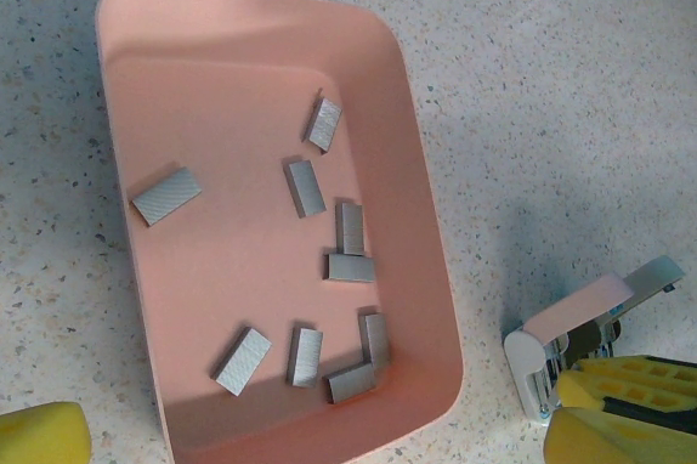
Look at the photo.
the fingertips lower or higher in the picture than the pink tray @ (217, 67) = Lower.
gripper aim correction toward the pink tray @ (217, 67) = Left: 4.5 cm, up: 5.3 cm.
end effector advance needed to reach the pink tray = 16.0 cm.
